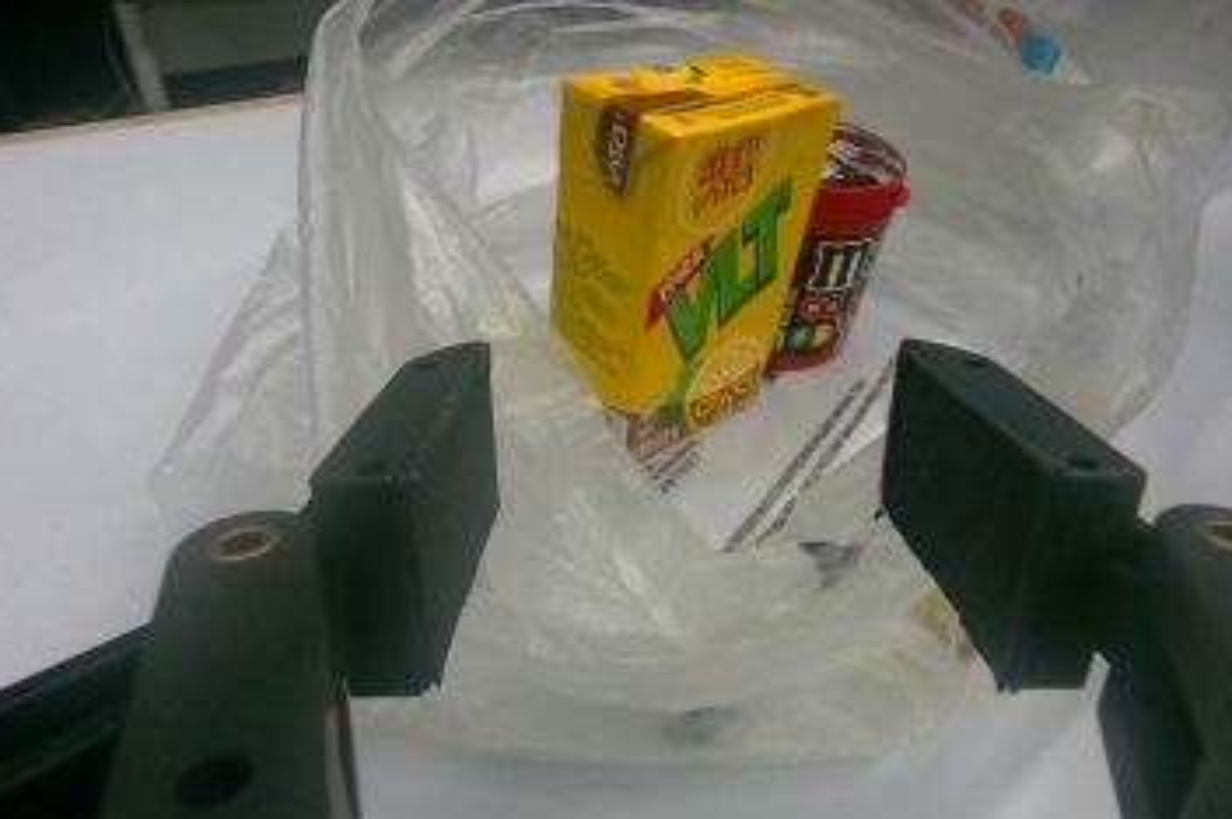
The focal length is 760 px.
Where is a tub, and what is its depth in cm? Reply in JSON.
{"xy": [841, 246], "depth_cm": 24.8}
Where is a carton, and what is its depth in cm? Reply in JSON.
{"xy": [691, 264], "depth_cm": 19.8}
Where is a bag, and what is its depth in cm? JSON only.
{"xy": [428, 211], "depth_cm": 14.3}
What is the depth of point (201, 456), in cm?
20.8
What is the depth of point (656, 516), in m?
0.168
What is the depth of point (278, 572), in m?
0.066
